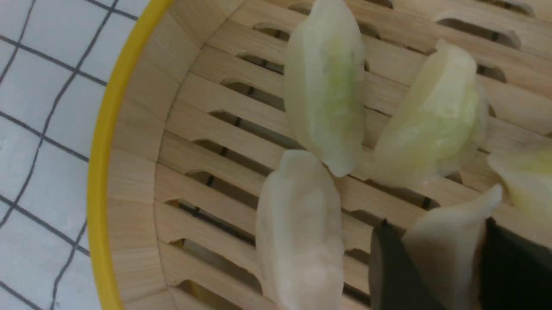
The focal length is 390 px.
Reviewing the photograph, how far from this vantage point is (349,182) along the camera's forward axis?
0.152 m

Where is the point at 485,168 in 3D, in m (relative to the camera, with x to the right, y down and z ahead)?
(0.072, 0.002, 0.140)

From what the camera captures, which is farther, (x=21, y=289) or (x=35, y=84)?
(x=35, y=84)

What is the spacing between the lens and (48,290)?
0.665ft

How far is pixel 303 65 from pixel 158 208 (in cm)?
8.4

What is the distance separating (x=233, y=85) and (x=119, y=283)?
92 millimetres

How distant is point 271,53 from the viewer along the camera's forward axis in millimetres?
169

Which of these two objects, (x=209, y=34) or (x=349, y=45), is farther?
(x=209, y=34)

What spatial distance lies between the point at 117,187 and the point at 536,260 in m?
0.129

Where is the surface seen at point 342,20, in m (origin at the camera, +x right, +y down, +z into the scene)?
(0.021, -0.050, 0.139)

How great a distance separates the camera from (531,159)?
0.128 m

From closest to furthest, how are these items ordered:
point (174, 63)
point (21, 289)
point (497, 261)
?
point (497, 261) < point (174, 63) < point (21, 289)

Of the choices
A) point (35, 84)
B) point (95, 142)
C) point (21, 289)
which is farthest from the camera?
point (35, 84)

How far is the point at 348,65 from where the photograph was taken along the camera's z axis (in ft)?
0.471

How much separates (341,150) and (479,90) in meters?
0.054

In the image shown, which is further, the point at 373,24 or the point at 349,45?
the point at 373,24

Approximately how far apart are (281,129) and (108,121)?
0.216ft

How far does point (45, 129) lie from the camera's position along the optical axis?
22.2 cm

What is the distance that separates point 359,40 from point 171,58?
74 mm

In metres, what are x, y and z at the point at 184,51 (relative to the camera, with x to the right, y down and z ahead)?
(-0.041, -0.046, 0.163)

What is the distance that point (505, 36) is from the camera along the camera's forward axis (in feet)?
0.515

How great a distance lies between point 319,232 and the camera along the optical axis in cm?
14.0

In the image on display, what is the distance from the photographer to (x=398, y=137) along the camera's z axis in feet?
0.449
